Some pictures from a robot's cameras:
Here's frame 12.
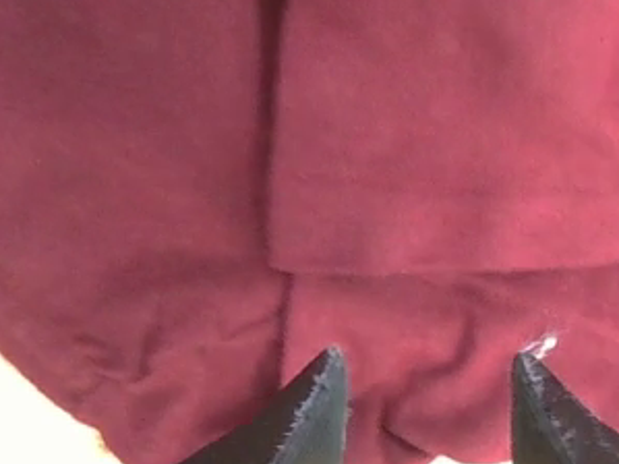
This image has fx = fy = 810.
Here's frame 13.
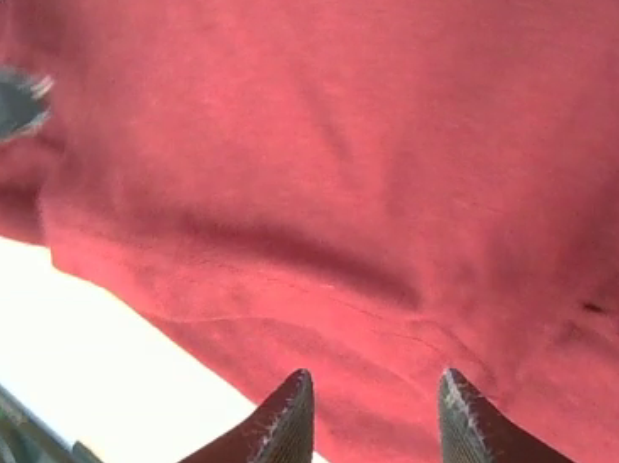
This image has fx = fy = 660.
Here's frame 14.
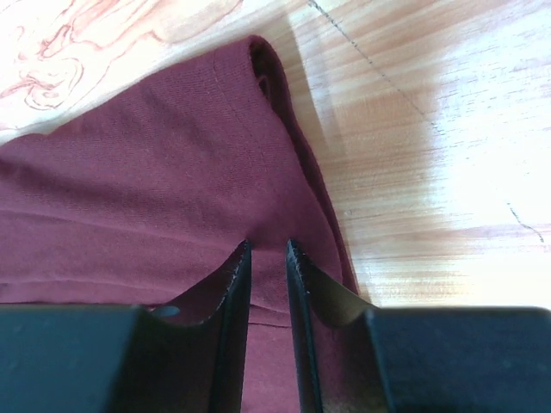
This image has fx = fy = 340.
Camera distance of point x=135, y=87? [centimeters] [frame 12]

Close to 16.7 cm.

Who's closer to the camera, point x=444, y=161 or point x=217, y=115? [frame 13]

Looks like point x=444, y=161.

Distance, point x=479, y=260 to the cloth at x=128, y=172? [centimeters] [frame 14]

Looks like 15.3 cm.

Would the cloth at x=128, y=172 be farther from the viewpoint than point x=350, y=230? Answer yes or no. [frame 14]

yes

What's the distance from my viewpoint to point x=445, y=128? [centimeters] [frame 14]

Roughly 10.5 cm.

